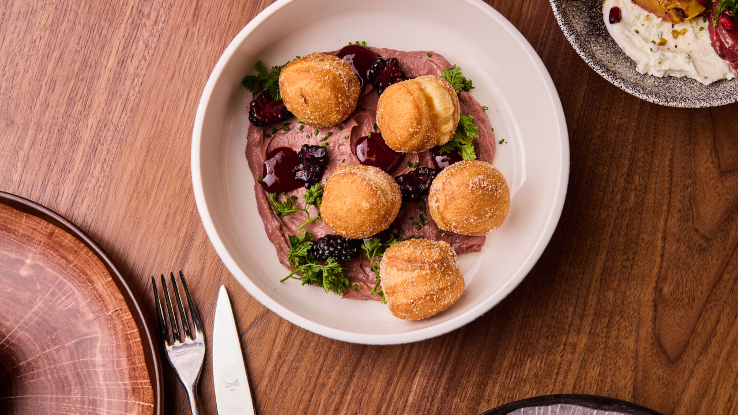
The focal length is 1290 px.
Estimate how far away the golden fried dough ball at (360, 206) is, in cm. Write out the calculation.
Edge pixels: (321, 203), (401, 203)
Physical span: about 4.7 cm
Span in the image = 401 - 321 = 80 px
Depth = focal length * physical span / span in the image = 1290 * 4.7 / 80 = 75.8 cm
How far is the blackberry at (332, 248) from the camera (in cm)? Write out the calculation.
Edge pixels: (310, 244), (360, 248)
Physical span: about 3.0 cm
Span in the image = sqrt((360 - 310)^2 + (248 - 244)^2) = 50 px
Depth = focal length * physical span / span in the image = 1290 * 3.0 / 50 = 77.4 cm
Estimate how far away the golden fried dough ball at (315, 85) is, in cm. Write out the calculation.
Edge pixels: (279, 89), (360, 89)
Physical span: about 4.8 cm
Span in the image = 360 - 279 = 81 px
Depth = focal length * physical span / span in the image = 1290 * 4.8 / 81 = 76.4 cm
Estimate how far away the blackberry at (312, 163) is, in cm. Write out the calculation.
Edge pixels: (319, 145), (307, 188)
Physical span: about 2.7 cm
Span in the image = sqrt((319 - 307)^2 + (188 - 145)^2) = 45 px
Depth = focal length * physical span / span in the image = 1290 * 2.7 / 45 = 77.4 cm
